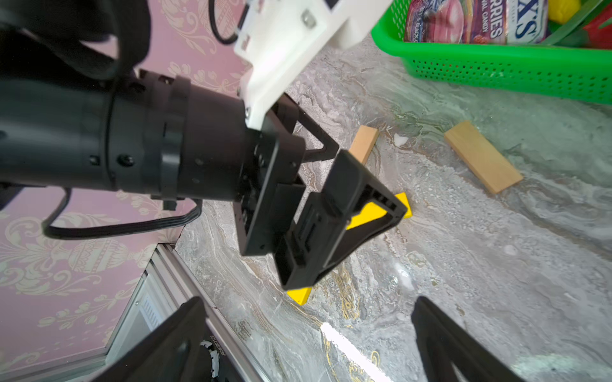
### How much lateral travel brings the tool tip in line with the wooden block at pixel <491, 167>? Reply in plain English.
Probably 21.2 cm to the right.

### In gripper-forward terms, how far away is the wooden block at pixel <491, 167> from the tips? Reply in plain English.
Roughly 17.0 cm ahead of the tips.

